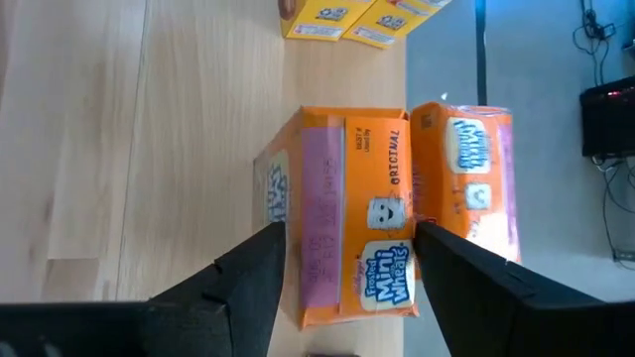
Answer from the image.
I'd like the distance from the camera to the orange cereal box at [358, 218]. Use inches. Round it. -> 4 inches
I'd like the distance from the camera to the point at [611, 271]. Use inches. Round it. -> 86 inches
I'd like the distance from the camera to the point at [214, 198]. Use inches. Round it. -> 8 inches
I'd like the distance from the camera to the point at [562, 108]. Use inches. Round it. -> 83 inches
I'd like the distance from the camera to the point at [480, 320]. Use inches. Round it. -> 3 inches
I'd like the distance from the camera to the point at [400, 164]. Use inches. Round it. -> 4 inches
